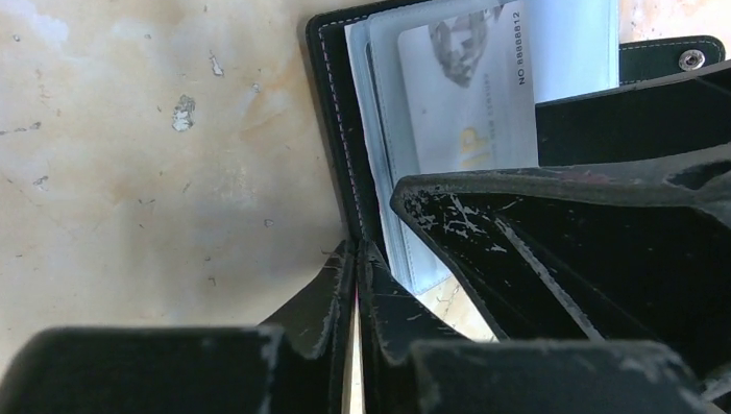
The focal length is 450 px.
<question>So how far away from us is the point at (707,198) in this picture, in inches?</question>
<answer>It's about 2.9in away.</answer>
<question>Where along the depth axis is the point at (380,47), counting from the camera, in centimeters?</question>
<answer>Approximately 13.5cm.</answer>
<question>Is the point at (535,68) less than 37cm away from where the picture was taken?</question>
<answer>Yep.</answer>
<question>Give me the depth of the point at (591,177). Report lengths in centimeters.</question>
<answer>Maybe 9.2cm.</answer>
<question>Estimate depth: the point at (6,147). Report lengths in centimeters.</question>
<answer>Around 9.3cm.</answer>
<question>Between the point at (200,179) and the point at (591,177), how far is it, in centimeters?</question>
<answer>Best guess: 9.4cm.</answer>
